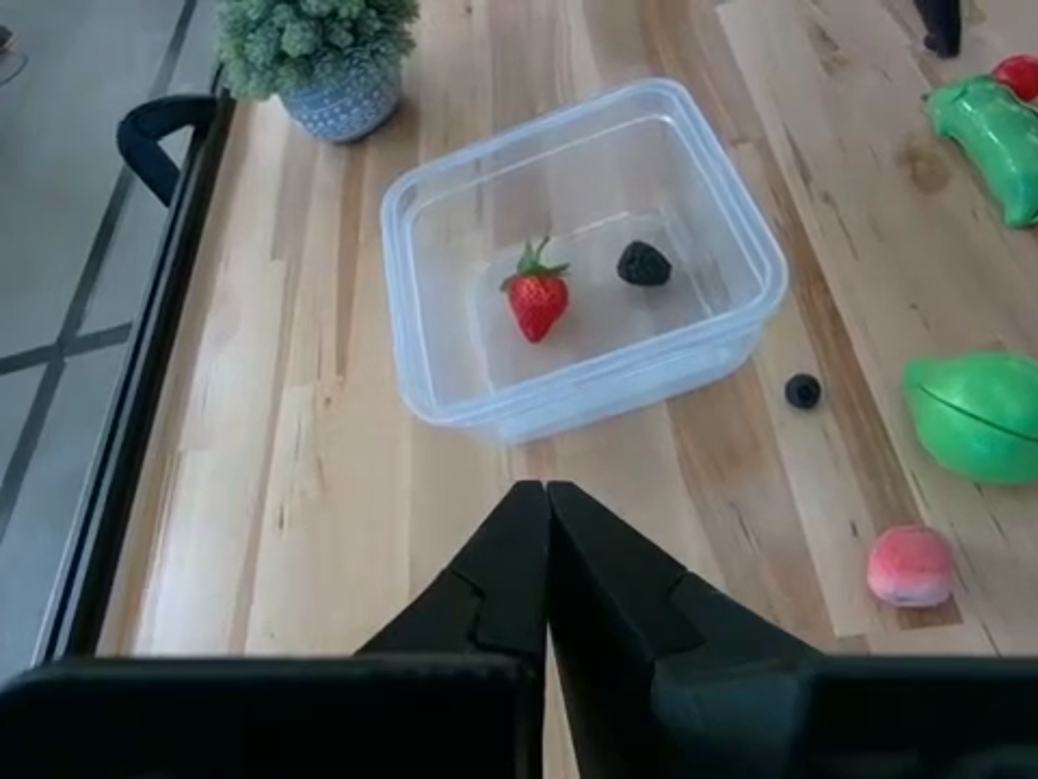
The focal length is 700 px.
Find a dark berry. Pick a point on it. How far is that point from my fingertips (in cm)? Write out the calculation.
Where the fingertips would meet: pixel (557, 518), depth ~ 11.0 cm
Dark berry: pixel (645, 262), depth ~ 35.9 cm
Forward = object depth - fingertip depth = 35.9 - 11.0 = 24.9 cm
Right of the fingertips ~ 6.9 cm
Down from the fingertips ~ -8.7 cm
Total distance = sqrt(forward**2 + right**2 + down**2) = sqrt(24.9**2 + 6.9**2 + (-8.7)**2) = 27.3 cm
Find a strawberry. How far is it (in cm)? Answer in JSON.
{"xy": [533, 297], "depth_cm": 35.8}
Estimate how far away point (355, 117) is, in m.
0.508
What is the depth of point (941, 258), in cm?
32.3
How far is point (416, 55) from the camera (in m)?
0.572
